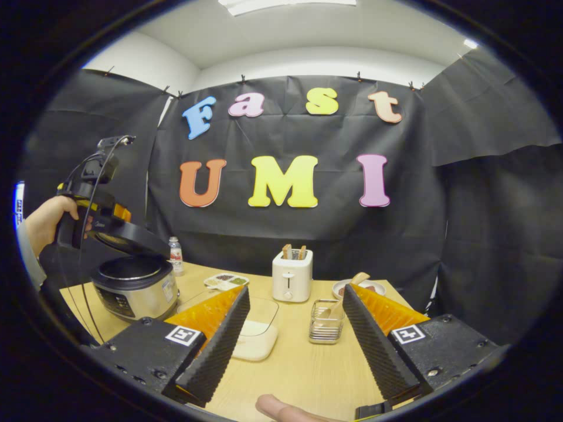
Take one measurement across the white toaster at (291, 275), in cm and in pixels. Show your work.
True size ≈ 12.4 cm
Edge pixels: (272, 274), (311, 276)
Apparent size = √((311 - 272)² + (276 - 274)²) = 39 px
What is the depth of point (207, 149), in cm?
94.4
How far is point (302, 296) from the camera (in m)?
0.552
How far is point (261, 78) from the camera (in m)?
0.895
